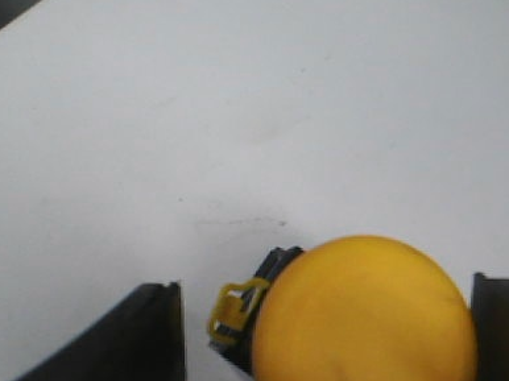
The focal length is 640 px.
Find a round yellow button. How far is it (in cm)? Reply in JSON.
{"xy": [364, 357], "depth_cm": 10.6}
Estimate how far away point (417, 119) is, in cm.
20.1
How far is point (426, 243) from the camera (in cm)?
19.3
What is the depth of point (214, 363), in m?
0.172
